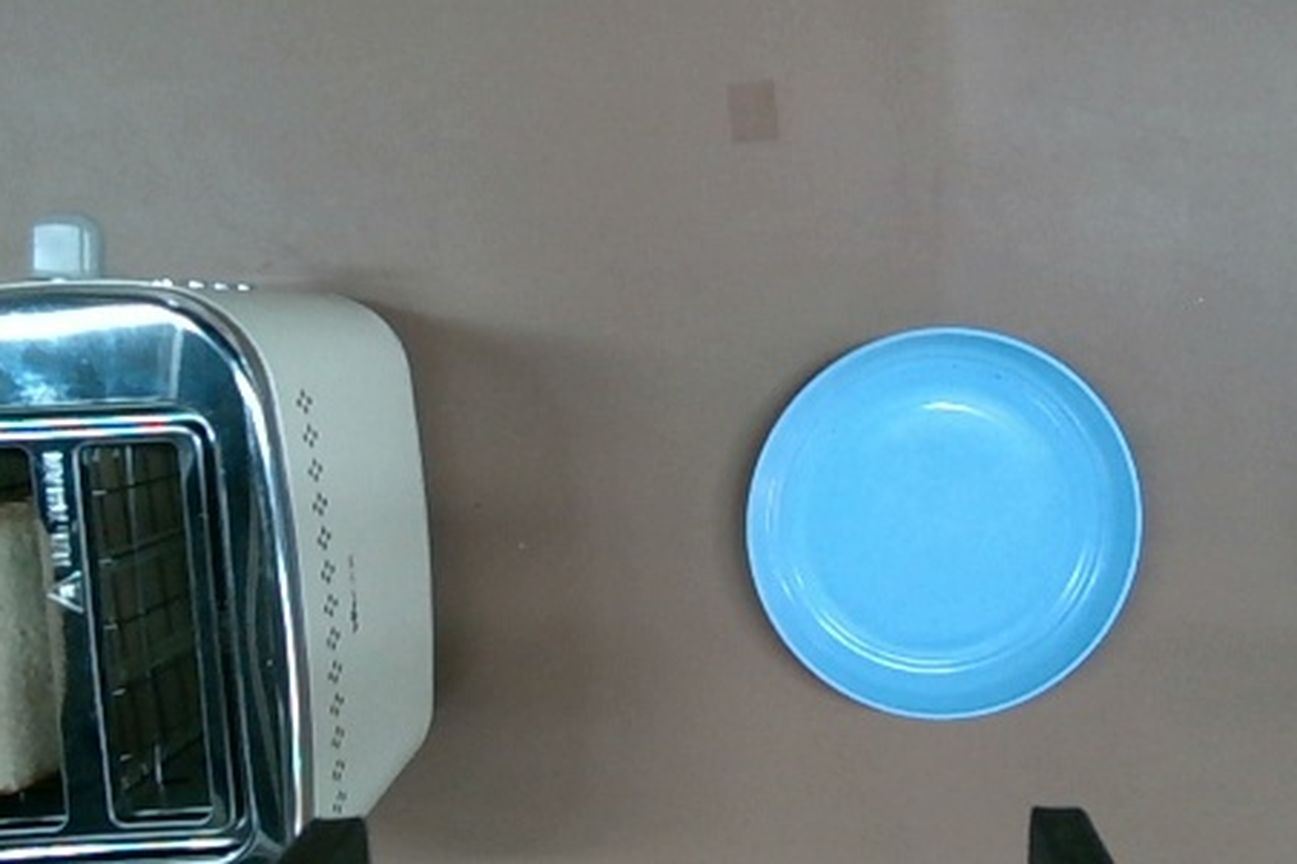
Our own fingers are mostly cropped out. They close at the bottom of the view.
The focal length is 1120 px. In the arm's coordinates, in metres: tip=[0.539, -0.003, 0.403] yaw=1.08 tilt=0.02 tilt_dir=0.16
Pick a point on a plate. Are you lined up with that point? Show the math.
Plate: at (945, 489)
Going straight down, the gripper lands at: (749, 455)
Offset right in the image ≈ 0.100 m
Offset up in the image ≈ -0.019 m
Image right, in the arm's axes = (cos(yaw), sin(yaw)) = (cos(1.08), sin(1.08)) = (0.471, 0.882)
Image up, in the arm's axes = (-sin(yaw), cos(yaw)) = (-0.882, 0.471)
Move = offset right × image right + offset up × image up = 0.100 × (0.471, 0.882) + (-0.019) × (-0.882, 0.471) = (0.064, 0.079) m
Target = tip + move = (0.539, -0.003) + (0.064, 0.079) = (0.603, 0.076) m
Distance to move = √(0.064² + 0.079²) = 0.102 m
Lined up (within 0.02 m)? 0.102 ≥ 0.02, so no
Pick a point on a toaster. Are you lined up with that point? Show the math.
Toaster: at (210, 434)
Going straight down, the gripper lands at: (749, 455)
Offset right in the image ≈ -0.185 m
Offset up in the image ≈ 0.037 m
Image right, in the arm's axes = (cos(yaw), sin(yaw)) = (cos(1.08), sin(1.08)) = (0.471, 0.882)
Image up, in the arm's axes = (-sin(yaw), cos(yaw)) = (-0.882, 0.471)
Move = offset right × image right + offset up × image up = -0.185 × (0.471, 0.882) + 0.037 × (-0.882, 0.471) = (-0.120, -0.146) m
Target = tip + move = (0.539, -0.003) + (-0.120, -0.146) = (0.419, -0.149) m
Distance to move = √((-0.120)² + (-0.146)²) = 0.189 m
Lined up (within 0.02 m)? 0.189 ≥ 0.02, so no
